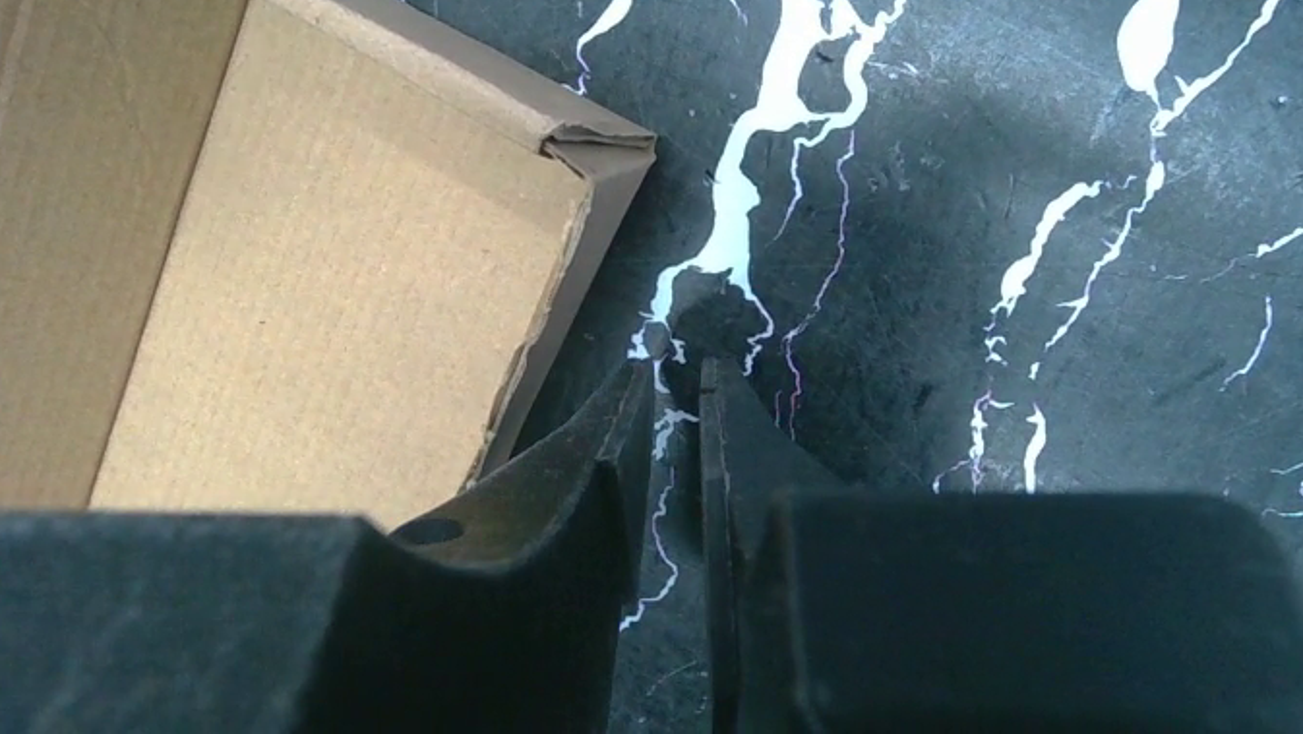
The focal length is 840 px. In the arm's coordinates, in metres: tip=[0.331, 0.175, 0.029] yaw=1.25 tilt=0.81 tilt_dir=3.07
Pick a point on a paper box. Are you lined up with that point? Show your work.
Paper box: at (260, 206)
Where the gripper would land, going straight down: (691, 363)
Gap right in the image ≈ -0.084 m
Gap up in the image ≈ 0.030 m
Image right, in the arm's axes = (cos(yaw), sin(yaw)) = (cos(1.25), sin(1.25)) = (0.315, 0.949)
Image up, in the arm's axes = (-sin(yaw), cos(yaw)) = (-0.949, 0.315)
Move = gap right × image right + gap up × image up = -0.084 × (0.315, 0.949) + 0.030 × (-0.949, 0.315) = (-0.055, -0.070) m
Target = tip + move = (0.331, 0.175) + (-0.055, -0.070) = (0.276, 0.105) m
Length of the move = √((-0.055)² + (-0.070)²) = 0.089 m
Lined up (within 0.02 m)? 0.089 ≥ 0.02, so no
